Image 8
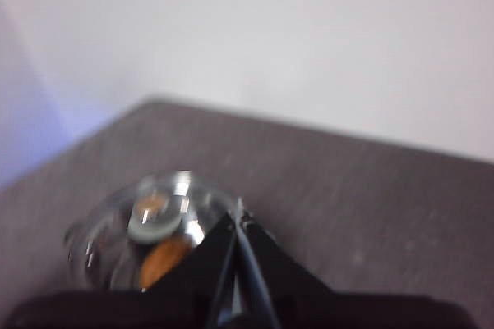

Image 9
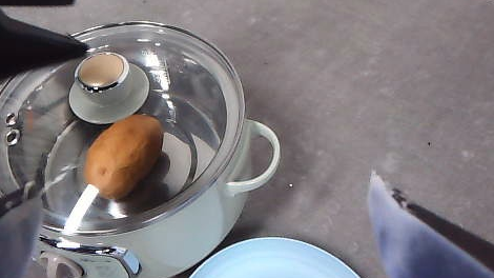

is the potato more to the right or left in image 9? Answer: Left
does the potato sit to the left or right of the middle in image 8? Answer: Left
